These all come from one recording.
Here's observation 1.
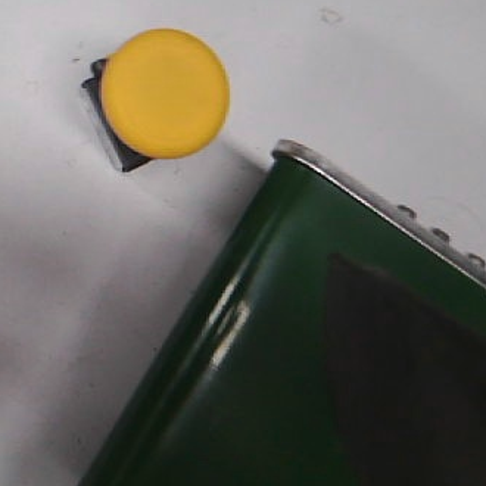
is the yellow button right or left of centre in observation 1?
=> left
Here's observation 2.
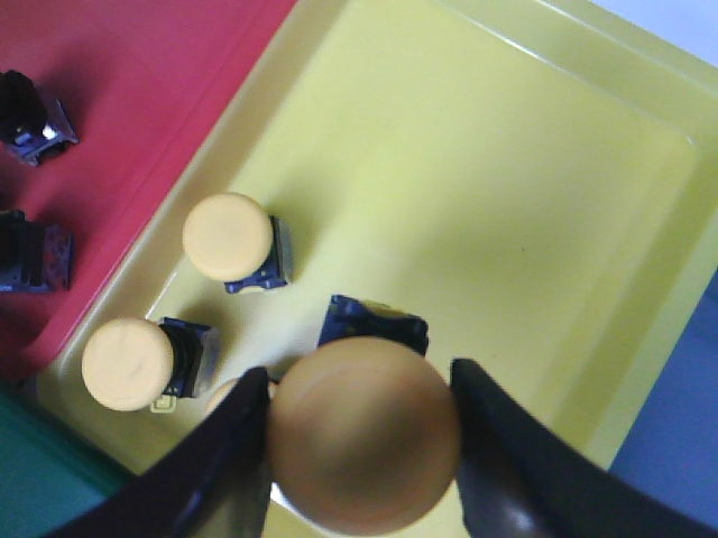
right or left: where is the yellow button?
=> left
